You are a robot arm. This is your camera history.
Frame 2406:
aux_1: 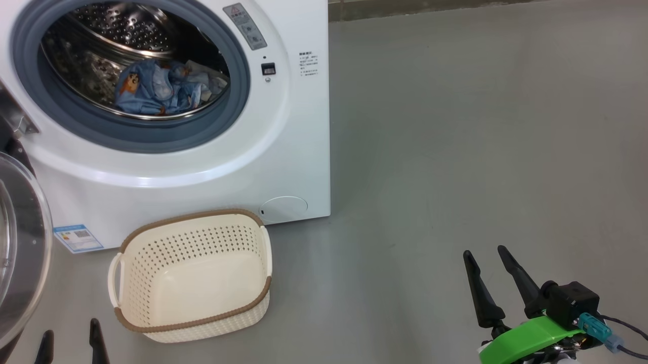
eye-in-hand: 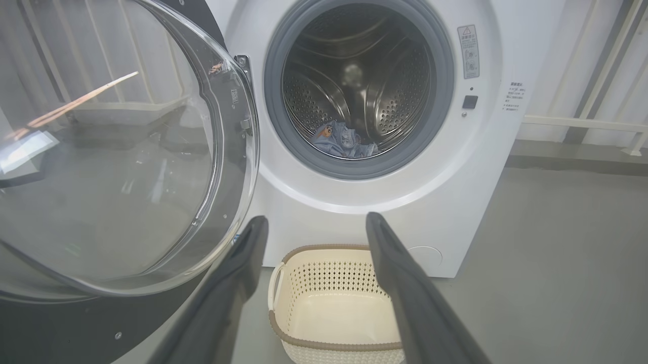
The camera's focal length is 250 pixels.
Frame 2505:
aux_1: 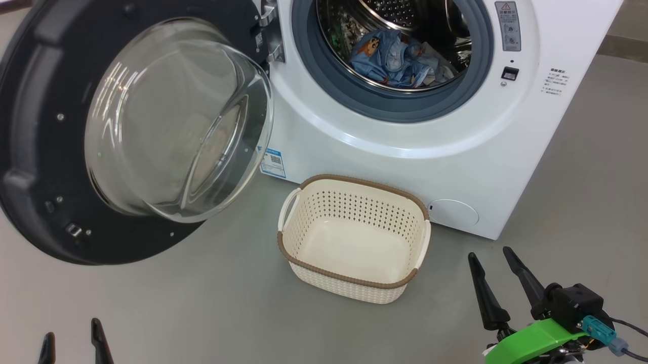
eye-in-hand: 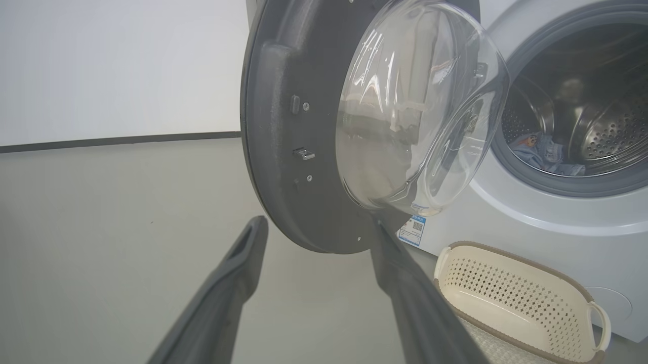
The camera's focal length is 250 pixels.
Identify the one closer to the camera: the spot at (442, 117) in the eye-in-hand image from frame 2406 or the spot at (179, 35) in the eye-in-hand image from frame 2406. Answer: spot at (179, 35) in the eye-in-hand image from frame 2406
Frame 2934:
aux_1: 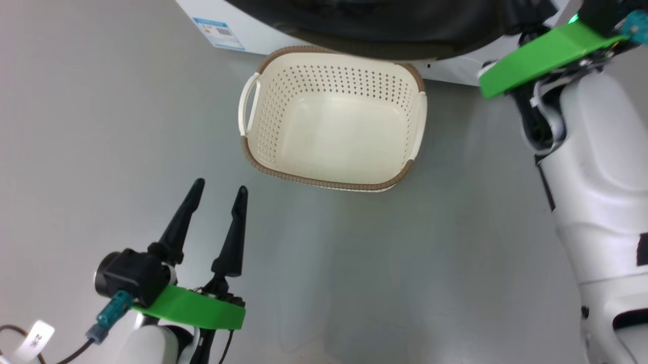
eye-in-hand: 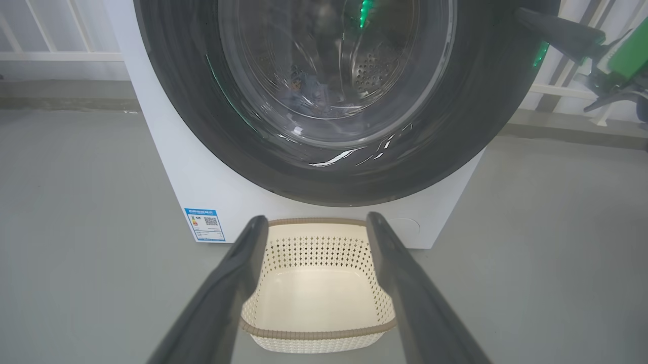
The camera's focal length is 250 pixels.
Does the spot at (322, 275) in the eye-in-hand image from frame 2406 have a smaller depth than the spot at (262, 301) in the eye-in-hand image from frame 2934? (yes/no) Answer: no
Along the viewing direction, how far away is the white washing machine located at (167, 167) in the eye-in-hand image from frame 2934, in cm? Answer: 44.0
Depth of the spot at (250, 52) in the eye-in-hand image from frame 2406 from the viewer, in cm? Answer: 40.1
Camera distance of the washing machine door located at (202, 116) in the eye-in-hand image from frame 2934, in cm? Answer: 35.0
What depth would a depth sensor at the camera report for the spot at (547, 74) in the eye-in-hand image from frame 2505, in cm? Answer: 58.0
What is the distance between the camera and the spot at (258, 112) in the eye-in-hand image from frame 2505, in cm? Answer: 21.0
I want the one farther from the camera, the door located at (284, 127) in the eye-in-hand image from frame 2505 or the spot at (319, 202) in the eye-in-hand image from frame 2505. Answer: spot at (319, 202) in the eye-in-hand image from frame 2505
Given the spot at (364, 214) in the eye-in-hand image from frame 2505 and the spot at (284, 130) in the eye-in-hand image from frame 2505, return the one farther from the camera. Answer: spot at (364, 214) in the eye-in-hand image from frame 2505
